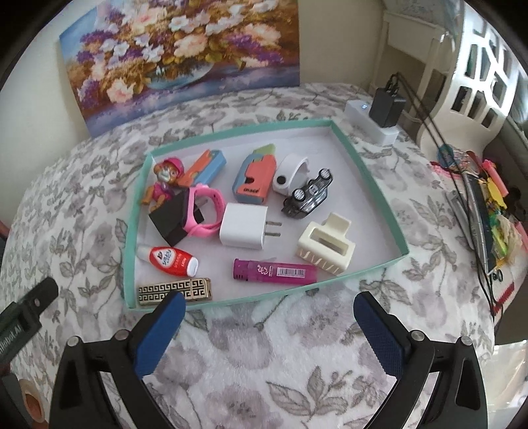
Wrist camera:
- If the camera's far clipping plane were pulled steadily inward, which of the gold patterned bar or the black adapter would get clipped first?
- the black adapter
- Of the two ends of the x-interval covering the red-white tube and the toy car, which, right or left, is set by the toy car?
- right
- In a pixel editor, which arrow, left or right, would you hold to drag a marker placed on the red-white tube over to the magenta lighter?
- right
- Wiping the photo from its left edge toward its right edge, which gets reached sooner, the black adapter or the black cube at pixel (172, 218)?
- the black cube
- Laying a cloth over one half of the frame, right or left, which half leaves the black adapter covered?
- right
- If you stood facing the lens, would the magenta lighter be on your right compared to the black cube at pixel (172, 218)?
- no
